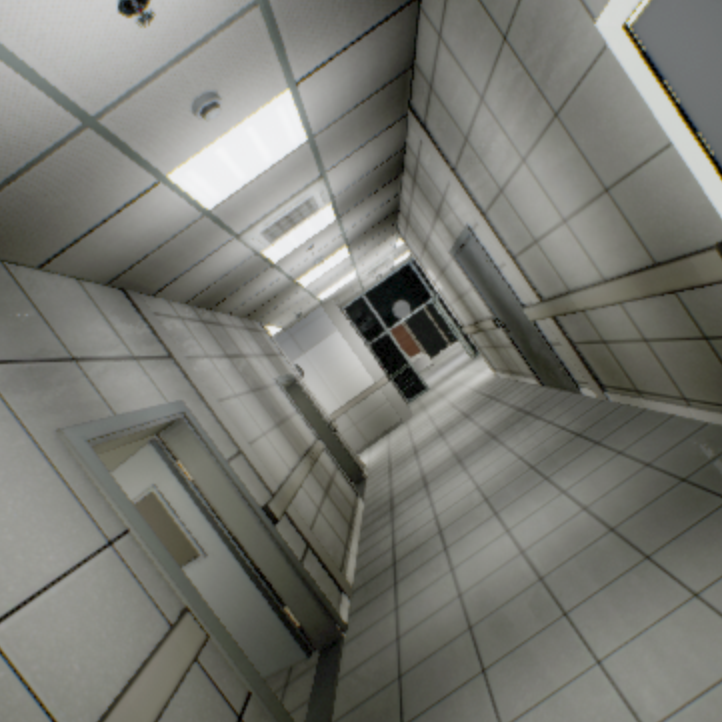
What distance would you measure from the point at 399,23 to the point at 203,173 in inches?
63.9

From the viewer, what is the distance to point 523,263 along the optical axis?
5776mm

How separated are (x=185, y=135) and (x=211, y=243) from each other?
2.08 metres

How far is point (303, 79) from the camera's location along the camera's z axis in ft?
13.6

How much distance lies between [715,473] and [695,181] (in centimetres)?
166

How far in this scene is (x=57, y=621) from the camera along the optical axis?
2323mm

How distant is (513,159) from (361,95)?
4.35ft

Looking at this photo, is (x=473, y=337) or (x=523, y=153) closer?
(x=523, y=153)

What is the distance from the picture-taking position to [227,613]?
4990 millimetres

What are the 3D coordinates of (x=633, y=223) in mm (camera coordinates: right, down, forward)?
(1474, -736, 3397)

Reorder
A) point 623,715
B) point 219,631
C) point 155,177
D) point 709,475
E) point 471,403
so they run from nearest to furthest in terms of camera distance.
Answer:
point 623,715 < point 219,631 < point 709,475 < point 155,177 < point 471,403

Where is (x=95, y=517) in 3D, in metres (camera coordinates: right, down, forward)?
(-1.20, 0.72, 2.97)

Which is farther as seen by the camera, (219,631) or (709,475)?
(709,475)

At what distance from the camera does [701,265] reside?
292cm

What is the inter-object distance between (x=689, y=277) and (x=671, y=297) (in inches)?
17.7

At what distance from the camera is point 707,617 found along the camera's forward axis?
2.43 metres

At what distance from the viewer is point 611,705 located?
7.66 feet

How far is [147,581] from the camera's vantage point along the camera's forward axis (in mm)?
2996

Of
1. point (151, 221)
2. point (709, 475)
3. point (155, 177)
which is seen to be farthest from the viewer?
point (151, 221)

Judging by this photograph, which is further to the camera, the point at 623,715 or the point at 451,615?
the point at 451,615

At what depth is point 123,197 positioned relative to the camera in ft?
13.3

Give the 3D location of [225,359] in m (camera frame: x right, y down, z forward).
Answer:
(-1.50, -0.01, 7.28)

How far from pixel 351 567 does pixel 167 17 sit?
493 cm
